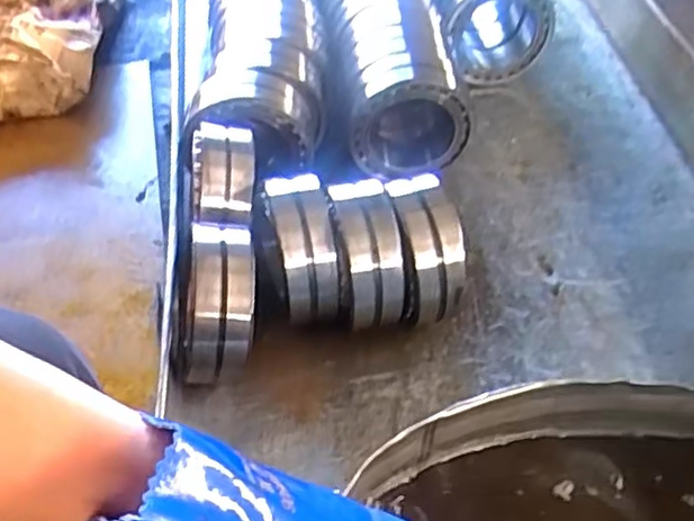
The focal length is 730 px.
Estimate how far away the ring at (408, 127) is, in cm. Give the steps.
Opposite edges: (348, 132), (469, 132)
True size ≈ 15.6 cm
Apparent size = 469 - 348 = 121 px
Depth = focal length * true size / apparent size = 730 * 15.6 / 121 = 94.1 cm
